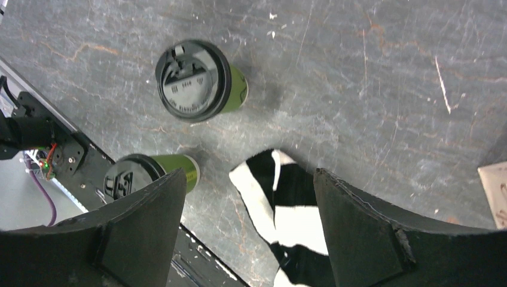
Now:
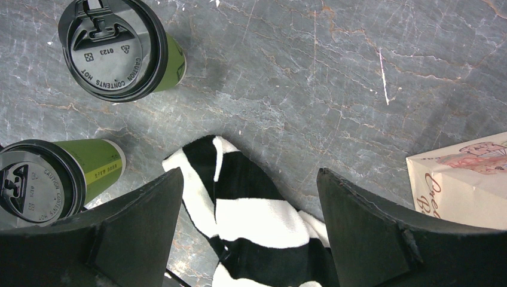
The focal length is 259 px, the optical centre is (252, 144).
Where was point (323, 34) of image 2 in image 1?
[372, 51]
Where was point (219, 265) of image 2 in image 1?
[279, 271]
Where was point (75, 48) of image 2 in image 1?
[165, 83]
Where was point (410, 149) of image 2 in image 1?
[482, 159]
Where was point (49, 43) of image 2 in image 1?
[147, 81]
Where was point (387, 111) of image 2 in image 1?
[449, 119]
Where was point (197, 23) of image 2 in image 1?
[256, 54]
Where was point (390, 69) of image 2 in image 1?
[449, 77]
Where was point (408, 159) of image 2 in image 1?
[481, 170]
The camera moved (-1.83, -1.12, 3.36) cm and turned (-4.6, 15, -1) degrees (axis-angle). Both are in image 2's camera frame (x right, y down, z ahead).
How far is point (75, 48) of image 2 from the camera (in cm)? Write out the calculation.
In image 1: (165, 83)
Lens distortion: small
Corrected for the turn = (165, 83) rotated by (4.6, -15, 1) degrees = (78, 48)
Disparity in x = 78 − 75 = 3 px, too small to triangulate
Estimated depth ≈ 20.8 cm
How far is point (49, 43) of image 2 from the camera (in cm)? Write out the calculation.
In image 1: (147, 81)
Lens distortion: small
Corrected for the turn = (147, 81) rotated by (4.6, -15, 1) degrees = (54, 43)
Disparity in x = 54 − 49 = 5 px, too small to triangulate
Estimated depth ≈ 32.8 cm
